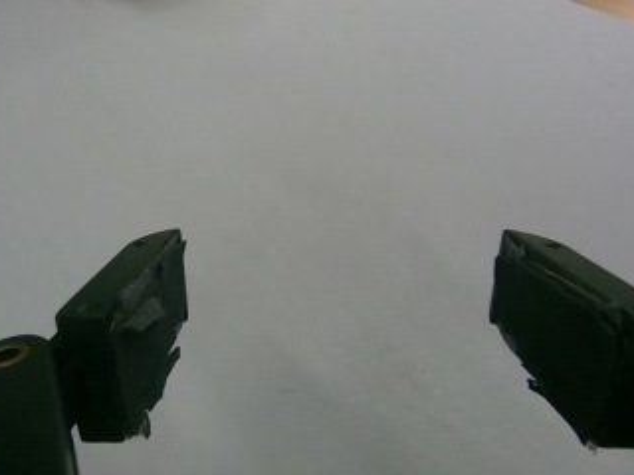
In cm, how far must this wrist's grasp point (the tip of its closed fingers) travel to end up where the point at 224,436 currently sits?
8.3

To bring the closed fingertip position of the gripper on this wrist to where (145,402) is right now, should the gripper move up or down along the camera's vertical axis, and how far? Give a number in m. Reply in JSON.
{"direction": "down", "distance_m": 0.023}

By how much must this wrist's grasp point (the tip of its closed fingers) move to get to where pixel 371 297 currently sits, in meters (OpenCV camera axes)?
(0.019, 0.019, 0.073)

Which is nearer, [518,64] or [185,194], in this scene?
[185,194]

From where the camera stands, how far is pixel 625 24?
1.071 feet

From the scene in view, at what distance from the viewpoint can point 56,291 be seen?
0.175 meters

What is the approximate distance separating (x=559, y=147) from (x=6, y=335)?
0.286 meters

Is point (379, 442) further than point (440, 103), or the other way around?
point (440, 103)

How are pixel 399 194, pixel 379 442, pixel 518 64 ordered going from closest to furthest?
pixel 379 442, pixel 399 194, pixel 518 64

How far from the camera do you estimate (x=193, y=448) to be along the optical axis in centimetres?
14.7

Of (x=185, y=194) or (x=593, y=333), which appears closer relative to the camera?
(x=593, y=333)

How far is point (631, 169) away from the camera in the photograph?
9.52 inches

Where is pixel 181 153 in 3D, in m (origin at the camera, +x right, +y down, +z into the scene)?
(-0.071, -0.044, 0.223)

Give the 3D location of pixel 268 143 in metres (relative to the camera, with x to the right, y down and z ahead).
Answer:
(-0.026, -0.051, 0.232)

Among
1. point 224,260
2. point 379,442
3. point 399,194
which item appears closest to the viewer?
point 379,442

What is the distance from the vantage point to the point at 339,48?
28.5 cm

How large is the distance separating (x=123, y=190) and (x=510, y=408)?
193 millimetres

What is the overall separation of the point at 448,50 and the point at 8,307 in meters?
0.291

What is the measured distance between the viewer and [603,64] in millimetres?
295

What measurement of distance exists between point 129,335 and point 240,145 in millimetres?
172

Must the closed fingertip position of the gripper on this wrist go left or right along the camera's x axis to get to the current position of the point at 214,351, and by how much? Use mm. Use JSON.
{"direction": "left", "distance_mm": 44}

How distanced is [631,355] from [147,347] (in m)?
0.078

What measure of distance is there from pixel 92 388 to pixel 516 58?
31.6 cm

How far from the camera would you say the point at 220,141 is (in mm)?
230

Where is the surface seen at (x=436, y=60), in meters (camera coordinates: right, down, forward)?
(0.078, -0.116, 0.285)

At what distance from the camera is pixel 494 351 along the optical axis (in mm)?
177

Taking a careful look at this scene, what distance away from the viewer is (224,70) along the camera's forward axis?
0.264m
